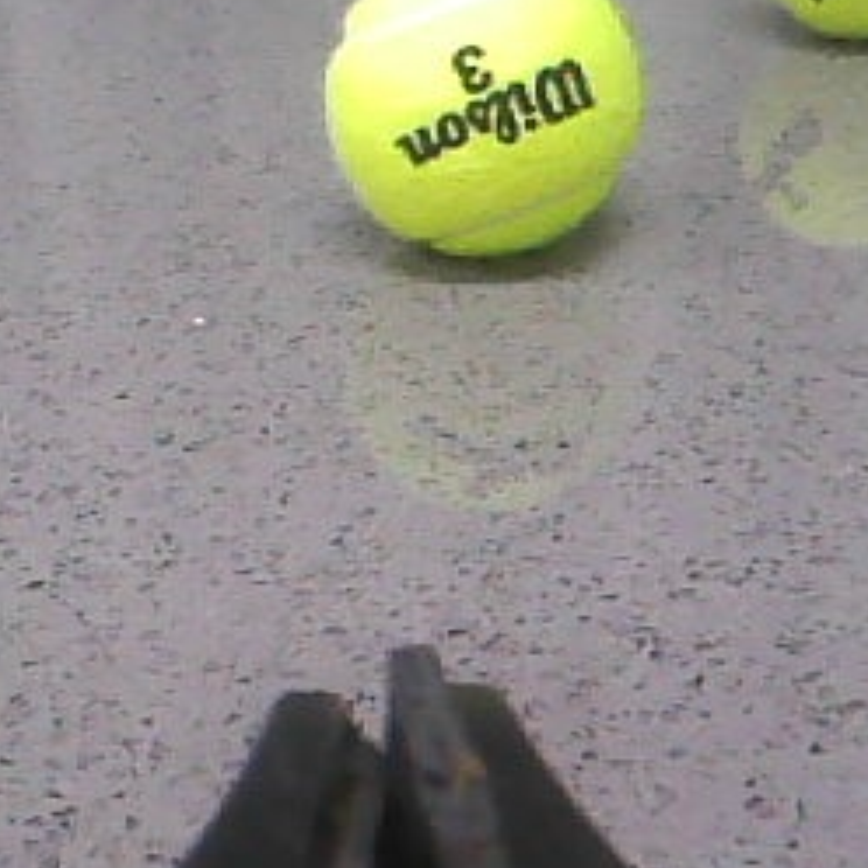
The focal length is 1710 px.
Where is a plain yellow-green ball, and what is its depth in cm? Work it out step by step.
Location: (488, 96)
Edge pixels: (327, 94), (642, 94)
Apparent size = 642 - 327 = 315 px
True size ≈ 6.6 cm
Distance = focal length · true size / apparent size = 1710 · 6.6 / 315 = 35.8 cm
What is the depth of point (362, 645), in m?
0.25
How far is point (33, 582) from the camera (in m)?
0.27
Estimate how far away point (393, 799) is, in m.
0.11
